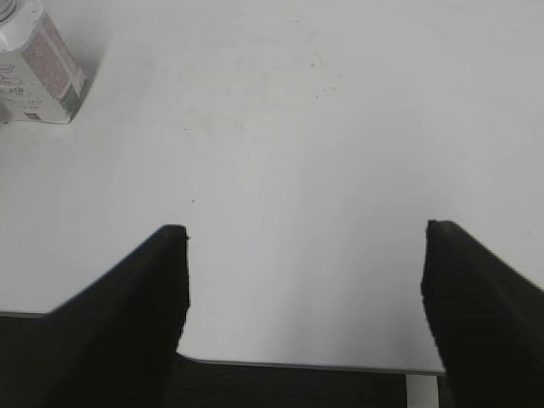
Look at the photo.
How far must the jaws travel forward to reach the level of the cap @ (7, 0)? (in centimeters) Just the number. 25.9
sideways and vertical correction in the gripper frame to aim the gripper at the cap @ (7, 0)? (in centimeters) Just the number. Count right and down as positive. [-20.6, -3.5]
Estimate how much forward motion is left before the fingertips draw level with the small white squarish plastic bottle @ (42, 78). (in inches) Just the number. 10.7
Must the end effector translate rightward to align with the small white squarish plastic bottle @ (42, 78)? No
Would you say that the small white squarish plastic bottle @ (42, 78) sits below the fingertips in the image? No
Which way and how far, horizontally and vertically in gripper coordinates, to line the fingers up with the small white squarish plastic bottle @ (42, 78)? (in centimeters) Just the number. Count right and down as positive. [-20.2, 2.5]
